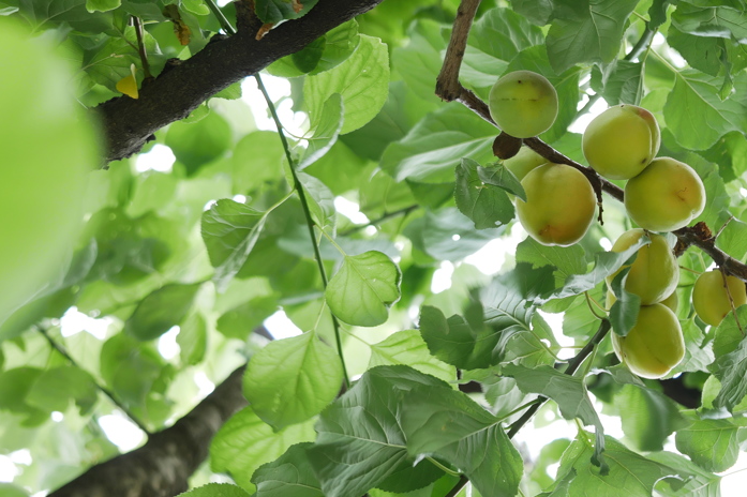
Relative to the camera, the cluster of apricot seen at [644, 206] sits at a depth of 18 in.
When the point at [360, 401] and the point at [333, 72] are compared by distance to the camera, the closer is the point at [360, 401].
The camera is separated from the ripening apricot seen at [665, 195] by 17 in.
